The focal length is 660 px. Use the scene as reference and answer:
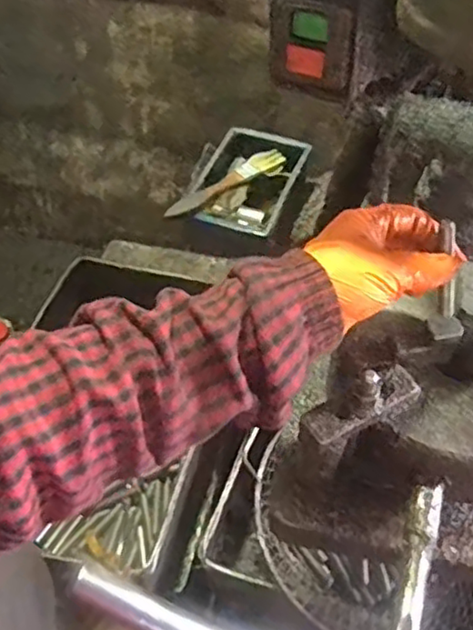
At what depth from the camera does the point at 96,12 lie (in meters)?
1.450

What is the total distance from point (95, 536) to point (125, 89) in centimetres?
113.4

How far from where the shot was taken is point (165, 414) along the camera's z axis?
38.8 centimetres

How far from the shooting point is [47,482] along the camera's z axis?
36.8 cm

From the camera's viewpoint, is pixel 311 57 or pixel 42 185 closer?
pixel 311 57

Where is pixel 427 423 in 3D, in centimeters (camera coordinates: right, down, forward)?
(14.2, 8.0, 48.5)

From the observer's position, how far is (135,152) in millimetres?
1738

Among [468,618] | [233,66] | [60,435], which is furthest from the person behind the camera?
[233,66]

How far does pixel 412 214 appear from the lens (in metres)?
0.468

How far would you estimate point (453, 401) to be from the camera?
0.497m

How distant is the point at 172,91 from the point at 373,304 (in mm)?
1267

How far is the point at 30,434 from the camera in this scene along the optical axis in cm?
34.9

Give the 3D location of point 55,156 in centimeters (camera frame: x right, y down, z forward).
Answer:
(-50.1, -44.1, 184.2)

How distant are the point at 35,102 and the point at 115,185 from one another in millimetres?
296

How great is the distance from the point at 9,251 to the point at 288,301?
185.5 centimetres

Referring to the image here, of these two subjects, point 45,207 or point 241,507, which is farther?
point 45,207

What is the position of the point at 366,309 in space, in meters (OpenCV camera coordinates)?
(0.086, -0.004, 0.431)

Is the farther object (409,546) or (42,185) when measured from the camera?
(42,185)

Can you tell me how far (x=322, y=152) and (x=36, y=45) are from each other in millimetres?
737

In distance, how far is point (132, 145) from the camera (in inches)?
68.04

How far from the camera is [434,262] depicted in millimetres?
454

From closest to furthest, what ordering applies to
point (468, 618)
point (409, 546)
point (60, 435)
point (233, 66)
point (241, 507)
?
point (60, 435) → point (409, 546) → point (468, 618) → point (241, 507) → point (233, 66)

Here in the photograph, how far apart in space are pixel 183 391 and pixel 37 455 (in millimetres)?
89
